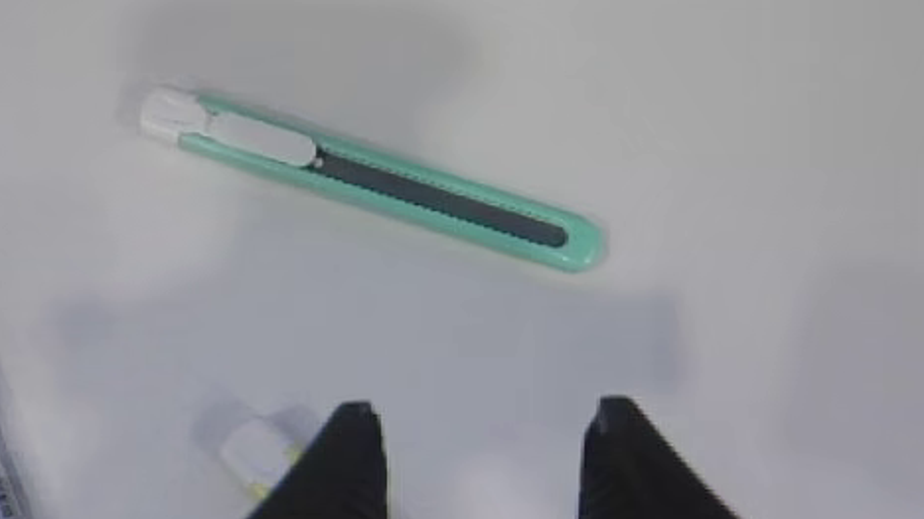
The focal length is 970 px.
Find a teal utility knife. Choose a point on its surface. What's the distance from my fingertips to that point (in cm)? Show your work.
Where the fingertips would meet: pixel (478, 427), depth ≈ 12.1 cm
Teal utility knife: pixel (210, 125), depth ≈ 26.0 cm
Forward = object depth - fingertip depth = 26.0 - 12.1 = 13.9 cm
Right of the fingertips ≈ -7.3 cm
Down from the fingertips ≈ -5.2 cm
Total distance = √(forward² + right² + down²) = √(13.9² + (-7.3)² + (-5.2)²) = 16.5 cm
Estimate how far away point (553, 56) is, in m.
0.280
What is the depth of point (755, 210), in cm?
26.8
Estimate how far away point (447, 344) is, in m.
0.256
